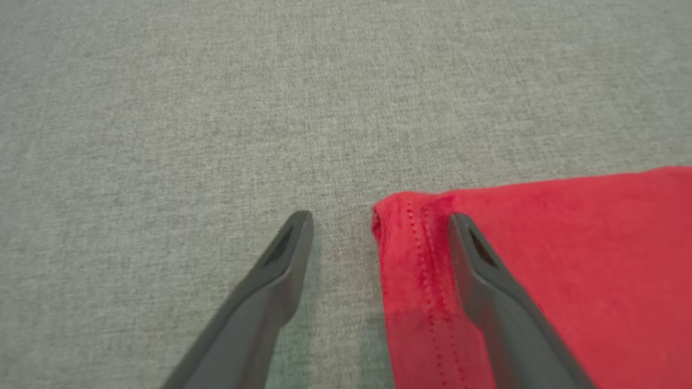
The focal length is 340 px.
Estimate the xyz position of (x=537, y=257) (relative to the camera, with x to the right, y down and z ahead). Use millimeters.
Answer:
(58, 19, 97)

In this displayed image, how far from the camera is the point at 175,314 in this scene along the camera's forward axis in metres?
0.104

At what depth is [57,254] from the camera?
11.8 centimetres

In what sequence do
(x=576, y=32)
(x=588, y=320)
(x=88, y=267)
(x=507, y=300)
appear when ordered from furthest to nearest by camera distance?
(x=576, y=32) > (x=88, y=267) > (x=588, y=320) > (x=507, y=300)

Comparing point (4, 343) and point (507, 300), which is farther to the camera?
point (4, 343)

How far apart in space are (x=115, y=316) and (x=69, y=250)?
0.104 ft

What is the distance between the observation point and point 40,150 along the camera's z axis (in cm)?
13.8

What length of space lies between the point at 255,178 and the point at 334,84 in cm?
4.9

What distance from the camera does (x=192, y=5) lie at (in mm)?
168

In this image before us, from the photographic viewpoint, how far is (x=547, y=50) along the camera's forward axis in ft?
0.442

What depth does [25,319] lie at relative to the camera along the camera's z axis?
110 mm

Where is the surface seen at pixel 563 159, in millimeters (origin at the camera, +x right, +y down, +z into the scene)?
(77, -13, 113)

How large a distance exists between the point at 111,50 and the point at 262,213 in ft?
0.377

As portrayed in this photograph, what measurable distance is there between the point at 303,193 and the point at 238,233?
2.5 cm

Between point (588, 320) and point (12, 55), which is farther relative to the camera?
point (12, 55)

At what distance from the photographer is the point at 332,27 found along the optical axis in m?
0.150

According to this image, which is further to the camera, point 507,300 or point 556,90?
point 556,90

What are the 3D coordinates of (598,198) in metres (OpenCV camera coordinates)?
(0.082, 0.001, 0.102)

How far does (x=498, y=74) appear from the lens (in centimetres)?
13.1

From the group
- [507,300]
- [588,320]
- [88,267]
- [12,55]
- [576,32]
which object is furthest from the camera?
[12,55]

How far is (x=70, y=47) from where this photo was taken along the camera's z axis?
0.163m

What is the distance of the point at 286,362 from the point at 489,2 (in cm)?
17.0

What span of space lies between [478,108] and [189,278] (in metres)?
0.117
